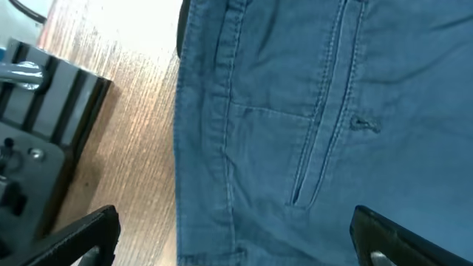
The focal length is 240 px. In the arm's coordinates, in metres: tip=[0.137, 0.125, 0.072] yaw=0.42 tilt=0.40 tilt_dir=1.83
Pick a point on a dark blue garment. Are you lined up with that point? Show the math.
Dark blue garment: pixel (324, 121)
Going straight down, the gripper lands at: (228, 175)
Gap right in the image ~ 0.059 m
Gap up in the image ~ 0.038 m
Image right, in the arm's axes = (cos(yaw), sin(yaw)) = (cos(0.42), sin(0.42)) = (0.913, 0.408)
Image up, in the arm's axes = (-sin(yaw), cos(yaw)) = (-0.408, 0.913)
Move = gap right * image right + gap up * image up = 0.059 * (0.913, 0.408) + 0.038 * (-0.408, 0.913) = (0.038, 0.059) m
Target = tip + move = (0.137, 0.125) + (0.038, 0.059) = (0.175, 0.184) m
Length of the move = sqrt(0.038**2 + 0.059**2) = 0.070 m
Lined up (within 0.02 m)? 0.070 >= 0.02, so no
